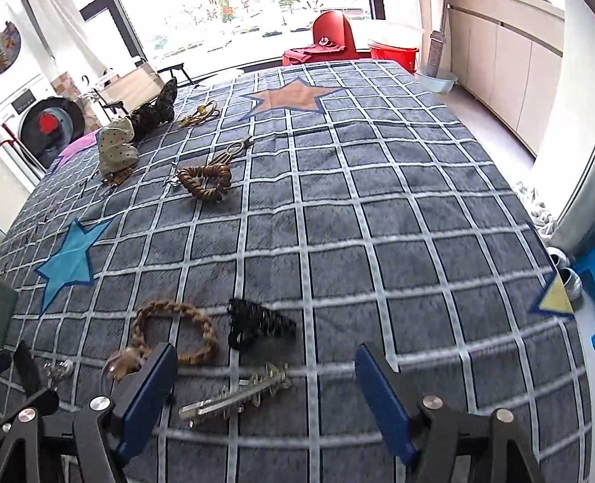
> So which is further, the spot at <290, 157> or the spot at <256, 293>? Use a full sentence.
Seen from the camera, of the spot at <290, 157> and the spot at <256, 293> the further one is the spot at <290, 157>.
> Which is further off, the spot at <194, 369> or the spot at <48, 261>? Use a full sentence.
When the spot at <194, 369> and the spot at <48, 261> are compared by camera distance, the farther is the spot at <48, 261>.
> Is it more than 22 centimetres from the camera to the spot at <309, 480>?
no
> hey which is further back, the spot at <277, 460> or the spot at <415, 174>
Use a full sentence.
Checking the spot at <277, 460> against the spot at <415, 174>, the farther from the camera turns out to be the spot at <415, 174>.
